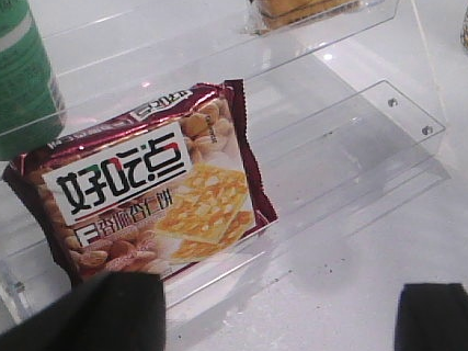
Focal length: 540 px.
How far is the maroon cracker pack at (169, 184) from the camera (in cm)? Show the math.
True size ≈ 13.5 cm
Edges: (47, 236), (250, 150)
Size in the image = sqrt((250 - 47)^2 + (236 - 150)^2) = 220 px
Depth = focal length * true size / size in the image = 540 * 13.5 / 220 = 33.1 cm
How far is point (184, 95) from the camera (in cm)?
32.8
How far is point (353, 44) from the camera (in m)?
0.586
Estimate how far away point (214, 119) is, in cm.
33.2
